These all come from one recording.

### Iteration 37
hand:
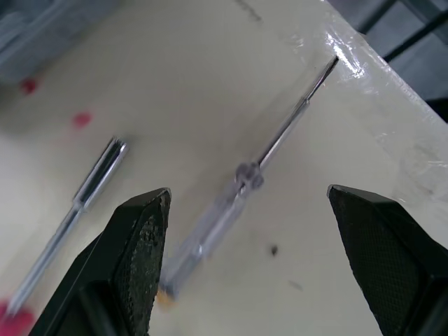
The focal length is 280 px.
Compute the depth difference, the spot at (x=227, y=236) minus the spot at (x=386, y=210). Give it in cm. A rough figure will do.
roughly 4cm
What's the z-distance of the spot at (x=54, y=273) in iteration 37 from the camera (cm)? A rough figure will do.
roughly 11cm
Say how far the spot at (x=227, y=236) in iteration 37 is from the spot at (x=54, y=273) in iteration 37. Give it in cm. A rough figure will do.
roughly 7cm

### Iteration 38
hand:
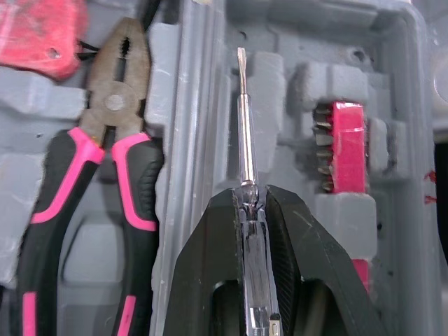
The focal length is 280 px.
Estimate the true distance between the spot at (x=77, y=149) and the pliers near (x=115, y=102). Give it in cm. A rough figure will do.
roughly 3cm
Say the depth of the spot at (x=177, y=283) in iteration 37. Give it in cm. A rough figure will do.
roughly 11cm

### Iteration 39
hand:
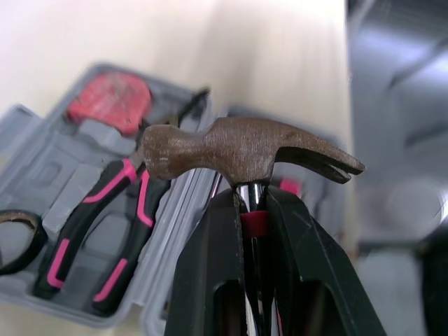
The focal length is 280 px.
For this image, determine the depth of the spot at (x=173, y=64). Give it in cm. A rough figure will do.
roughly 28cm
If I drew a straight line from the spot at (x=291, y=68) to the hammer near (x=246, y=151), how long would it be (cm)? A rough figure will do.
roughly 25cm
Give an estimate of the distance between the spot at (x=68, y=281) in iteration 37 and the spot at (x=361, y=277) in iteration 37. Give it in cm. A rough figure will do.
roughly 8cm
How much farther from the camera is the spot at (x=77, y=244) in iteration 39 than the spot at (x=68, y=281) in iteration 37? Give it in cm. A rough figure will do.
11cm

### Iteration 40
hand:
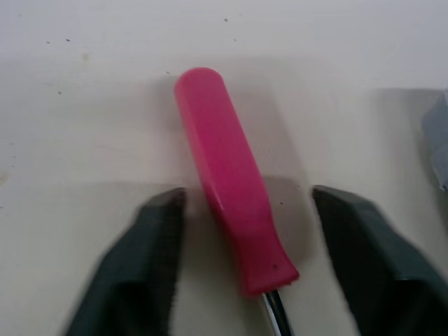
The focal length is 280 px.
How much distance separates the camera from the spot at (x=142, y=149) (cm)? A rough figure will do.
roughly 11cm
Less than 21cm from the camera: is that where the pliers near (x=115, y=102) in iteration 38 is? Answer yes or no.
yes
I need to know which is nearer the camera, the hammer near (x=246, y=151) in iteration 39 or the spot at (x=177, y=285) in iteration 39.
the spot at (x=177, y=285) in iteration 39

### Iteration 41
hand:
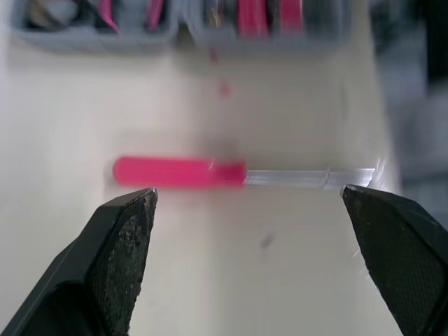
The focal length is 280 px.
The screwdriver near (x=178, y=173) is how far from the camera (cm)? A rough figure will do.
roughly 18cm
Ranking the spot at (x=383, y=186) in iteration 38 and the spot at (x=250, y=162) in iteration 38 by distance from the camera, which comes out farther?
the spot at (x=383, y=186) in iteration 38
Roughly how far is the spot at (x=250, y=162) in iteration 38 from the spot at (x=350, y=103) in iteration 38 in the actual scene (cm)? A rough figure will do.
roughly 7cm
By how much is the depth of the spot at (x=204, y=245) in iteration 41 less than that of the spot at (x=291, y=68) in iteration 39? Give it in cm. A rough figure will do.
14cm
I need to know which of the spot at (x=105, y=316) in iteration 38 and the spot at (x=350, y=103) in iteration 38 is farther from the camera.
the spot at (x=350, y=103) in iteration 38
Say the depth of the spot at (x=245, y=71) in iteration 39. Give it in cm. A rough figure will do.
roughly 29cm
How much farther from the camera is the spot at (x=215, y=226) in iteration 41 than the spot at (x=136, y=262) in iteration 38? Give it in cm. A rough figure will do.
6cm
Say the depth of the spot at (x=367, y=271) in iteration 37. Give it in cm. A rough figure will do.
roughly 8cm
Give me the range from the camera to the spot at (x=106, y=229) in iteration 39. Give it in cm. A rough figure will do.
roughly 18cm
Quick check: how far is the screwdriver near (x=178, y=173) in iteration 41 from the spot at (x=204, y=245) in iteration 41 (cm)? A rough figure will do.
roughly 5cm
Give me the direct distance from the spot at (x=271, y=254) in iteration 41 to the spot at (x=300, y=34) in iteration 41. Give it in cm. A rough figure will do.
roughly 15cm
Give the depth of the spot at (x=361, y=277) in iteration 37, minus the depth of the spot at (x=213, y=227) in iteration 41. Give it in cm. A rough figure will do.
-9cm
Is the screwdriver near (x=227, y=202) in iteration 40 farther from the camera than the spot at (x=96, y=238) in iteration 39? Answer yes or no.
no
